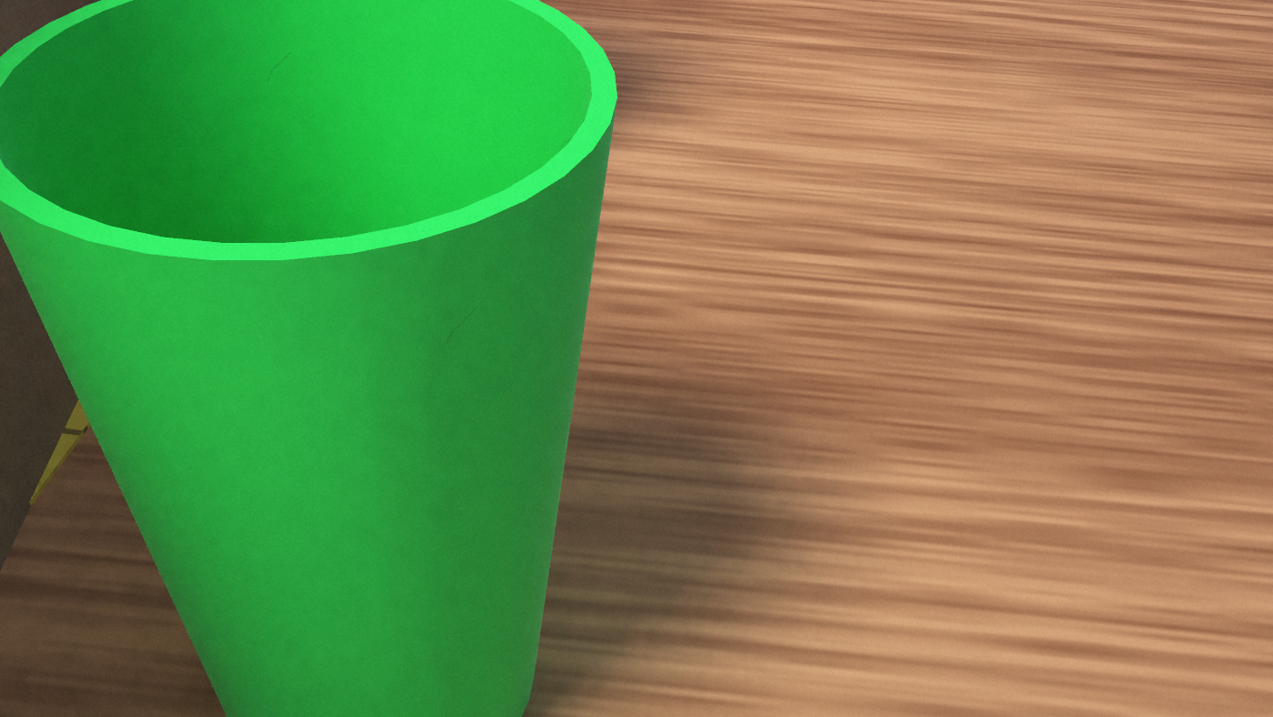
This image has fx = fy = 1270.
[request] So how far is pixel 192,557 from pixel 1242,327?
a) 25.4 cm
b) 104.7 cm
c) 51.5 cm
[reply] a
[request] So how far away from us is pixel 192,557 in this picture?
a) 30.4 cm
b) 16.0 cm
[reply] b
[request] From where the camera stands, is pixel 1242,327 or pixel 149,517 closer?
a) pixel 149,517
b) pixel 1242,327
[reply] a
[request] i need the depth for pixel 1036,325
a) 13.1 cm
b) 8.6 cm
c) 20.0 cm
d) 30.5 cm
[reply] d
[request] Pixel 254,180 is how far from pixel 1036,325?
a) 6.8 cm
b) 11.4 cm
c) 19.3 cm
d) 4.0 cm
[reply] c
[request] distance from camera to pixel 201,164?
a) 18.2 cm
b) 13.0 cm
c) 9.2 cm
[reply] a
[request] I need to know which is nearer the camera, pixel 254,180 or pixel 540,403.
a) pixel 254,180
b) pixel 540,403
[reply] b
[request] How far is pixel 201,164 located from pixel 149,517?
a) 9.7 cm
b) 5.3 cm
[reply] b
